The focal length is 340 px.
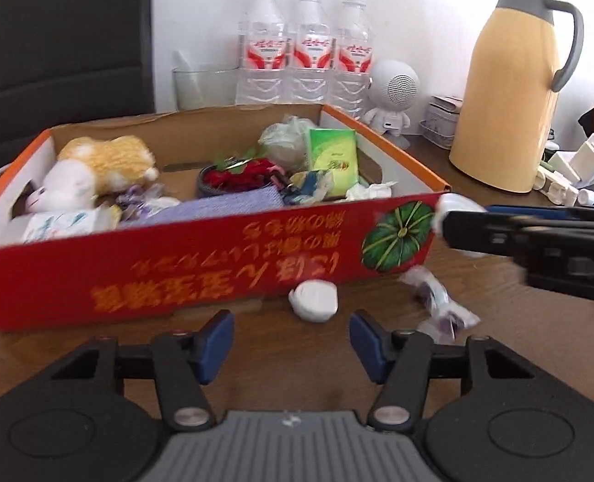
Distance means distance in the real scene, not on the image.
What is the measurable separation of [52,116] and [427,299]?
41.0 centimetres

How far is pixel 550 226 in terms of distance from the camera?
0.094 metres

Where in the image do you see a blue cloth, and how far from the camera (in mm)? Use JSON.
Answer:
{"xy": [226, 203], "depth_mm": 272}

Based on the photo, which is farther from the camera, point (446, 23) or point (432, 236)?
point (446, 23)

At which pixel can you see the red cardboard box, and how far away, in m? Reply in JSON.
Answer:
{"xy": [184, 256], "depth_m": 0.174}

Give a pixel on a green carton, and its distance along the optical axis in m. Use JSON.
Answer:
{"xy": [333, 154], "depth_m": 0.316}

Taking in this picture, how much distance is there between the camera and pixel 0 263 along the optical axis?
13.1cm

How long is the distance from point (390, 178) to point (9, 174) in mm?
321

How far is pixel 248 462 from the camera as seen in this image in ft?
0.158

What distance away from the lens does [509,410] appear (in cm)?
5.5

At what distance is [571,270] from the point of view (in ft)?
0.256

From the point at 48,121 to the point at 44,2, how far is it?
5.52 inches

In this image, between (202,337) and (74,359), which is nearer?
(74,359)

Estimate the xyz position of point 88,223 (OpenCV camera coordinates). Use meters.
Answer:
(-0.140, -0.011, 0.199)

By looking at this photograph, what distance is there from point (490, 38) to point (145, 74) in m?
0.426

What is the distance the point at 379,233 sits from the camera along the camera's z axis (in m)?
0.216

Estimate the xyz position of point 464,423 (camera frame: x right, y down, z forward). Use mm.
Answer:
(32, 36, 54)

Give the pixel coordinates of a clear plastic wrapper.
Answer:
(440, 303)

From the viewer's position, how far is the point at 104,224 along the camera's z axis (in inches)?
8.26

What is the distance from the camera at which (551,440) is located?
0.043 metres
